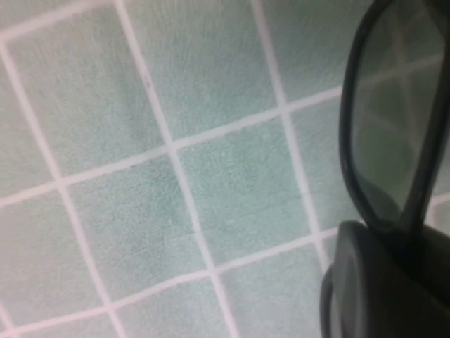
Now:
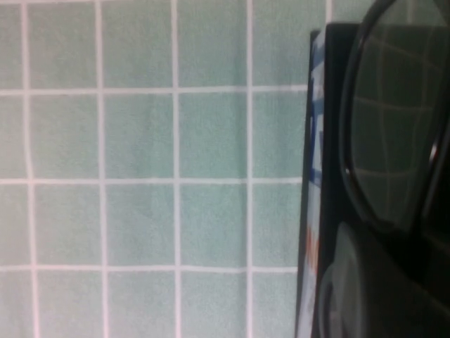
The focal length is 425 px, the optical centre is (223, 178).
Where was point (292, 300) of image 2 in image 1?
out of view
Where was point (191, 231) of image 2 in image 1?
out of view
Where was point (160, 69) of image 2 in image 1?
out of view
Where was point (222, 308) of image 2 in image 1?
out of view
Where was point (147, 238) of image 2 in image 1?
out of view
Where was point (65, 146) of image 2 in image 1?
out of view
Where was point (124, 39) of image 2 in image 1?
out of view
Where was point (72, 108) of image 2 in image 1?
out of view
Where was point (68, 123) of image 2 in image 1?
out of view
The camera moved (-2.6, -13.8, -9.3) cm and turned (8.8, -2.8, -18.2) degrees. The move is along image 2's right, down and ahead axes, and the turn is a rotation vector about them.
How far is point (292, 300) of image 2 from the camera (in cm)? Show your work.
Match in image 1: out of view, so can't triangulate
Estimated depth ~ 22.6 cm
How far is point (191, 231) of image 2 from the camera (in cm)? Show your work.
Match in image 1: out of view, so can't triangulate
Estimated depth ~ 22.7 cm
